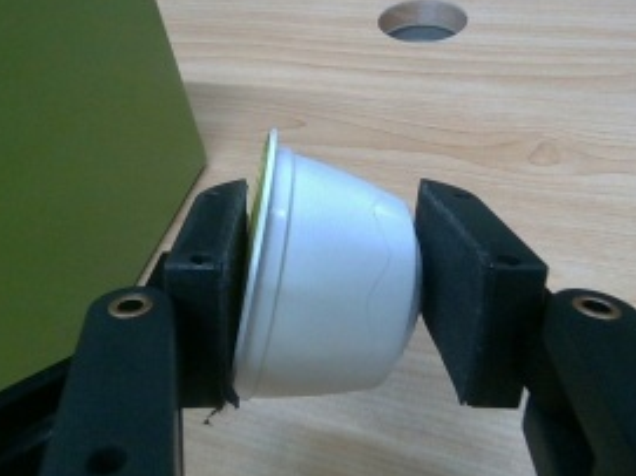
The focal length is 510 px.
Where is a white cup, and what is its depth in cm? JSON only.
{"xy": [318, 277], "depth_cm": 7.9}
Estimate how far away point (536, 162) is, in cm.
20.7
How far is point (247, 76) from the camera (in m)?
0.279
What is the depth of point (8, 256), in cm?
13.2
